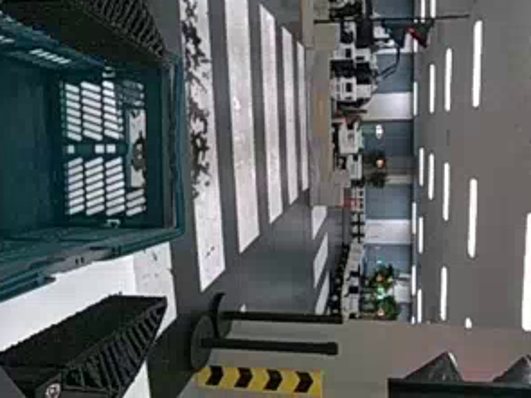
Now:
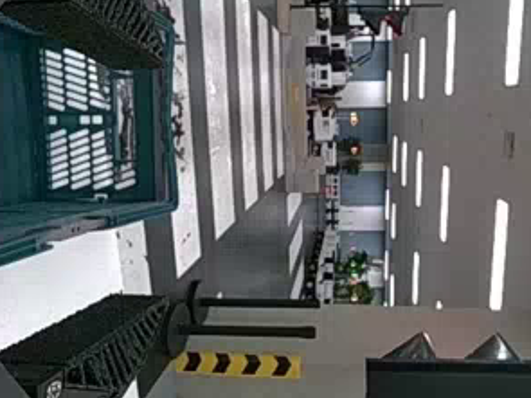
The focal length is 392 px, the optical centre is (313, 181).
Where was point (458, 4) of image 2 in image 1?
[484, 15]
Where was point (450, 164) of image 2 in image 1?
[478, 177]
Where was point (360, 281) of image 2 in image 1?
[387, 296]
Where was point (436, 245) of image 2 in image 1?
[465, 260]
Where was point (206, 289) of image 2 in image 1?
[229, 302]
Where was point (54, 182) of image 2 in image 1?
[71, 208]
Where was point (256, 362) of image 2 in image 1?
[278, 378]
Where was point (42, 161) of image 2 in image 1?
[60, 188]
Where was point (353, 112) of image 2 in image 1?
[378, 125]
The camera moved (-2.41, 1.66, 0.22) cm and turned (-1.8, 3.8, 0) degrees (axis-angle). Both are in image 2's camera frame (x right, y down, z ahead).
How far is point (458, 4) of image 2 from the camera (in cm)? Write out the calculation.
In image 1: (484, 15)
Lens distortion: small
Without the rotation = (484, 15) rotated by (1.8, -3.8, 0) degrees = (456, 5)
Parallax in x = 456 − 458 = -2 px, too small to triangulate
Estimated depth ≈ 570.8 cm
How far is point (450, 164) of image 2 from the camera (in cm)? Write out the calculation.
In image 1: (478, 177)
Lens distortion: small
Without the rotation = (478, 177) rotated by (1.8, -3.8, 0) degrees = (448, 165)
Parallax in x = 448 − 450 = -2 px, too small to triangulate
Estimated depth ≈ 611.9 cm
